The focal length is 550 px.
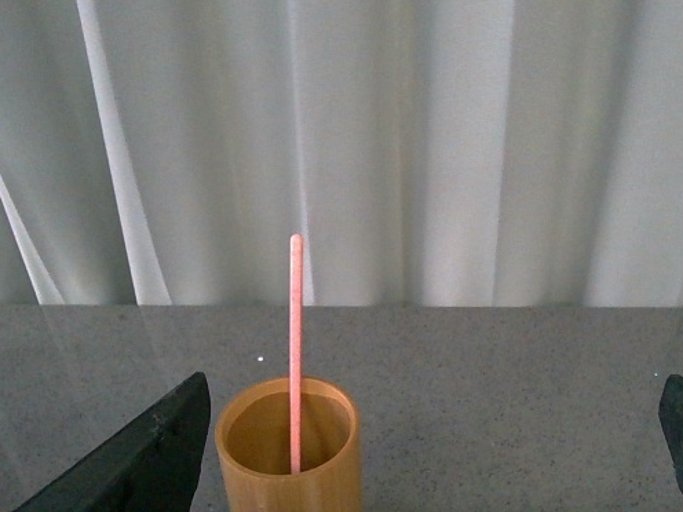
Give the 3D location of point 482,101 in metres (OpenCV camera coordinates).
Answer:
(0.134, -0.147, 0.513)

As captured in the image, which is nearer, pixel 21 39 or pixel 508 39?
pixel 508 39

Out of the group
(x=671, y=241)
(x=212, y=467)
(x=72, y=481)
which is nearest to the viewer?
(x=72, y=481)

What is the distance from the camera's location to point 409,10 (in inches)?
20.01

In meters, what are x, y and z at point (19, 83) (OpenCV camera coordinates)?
(-0.311, -0.168, 0.554)

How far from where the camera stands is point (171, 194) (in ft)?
1.940

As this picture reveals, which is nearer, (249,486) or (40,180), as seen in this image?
(249,486)

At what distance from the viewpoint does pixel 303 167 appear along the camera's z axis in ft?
1.827

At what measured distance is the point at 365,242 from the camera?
0.609 meters

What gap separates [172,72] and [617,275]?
51.7 cm

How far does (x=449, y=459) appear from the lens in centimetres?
43.6

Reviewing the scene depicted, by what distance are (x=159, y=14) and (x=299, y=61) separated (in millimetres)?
133

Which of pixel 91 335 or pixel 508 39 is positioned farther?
pixel 91 335

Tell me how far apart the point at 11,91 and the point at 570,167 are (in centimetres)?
56.1

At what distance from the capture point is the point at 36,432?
49.5cm

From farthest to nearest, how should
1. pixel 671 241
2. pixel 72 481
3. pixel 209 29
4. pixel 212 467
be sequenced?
pixel 671 241 > pixel 209 29 > pixel 212 467 > pixel 72 481

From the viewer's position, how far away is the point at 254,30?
1.757ft

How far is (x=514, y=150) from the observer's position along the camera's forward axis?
20.85 inches

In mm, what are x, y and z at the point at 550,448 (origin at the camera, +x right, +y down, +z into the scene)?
(172, 159, 438)

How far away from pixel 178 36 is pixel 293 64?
0.373 ft

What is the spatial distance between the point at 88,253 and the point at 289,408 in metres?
0.415

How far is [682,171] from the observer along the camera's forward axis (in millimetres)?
533

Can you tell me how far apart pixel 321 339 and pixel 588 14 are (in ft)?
1.336
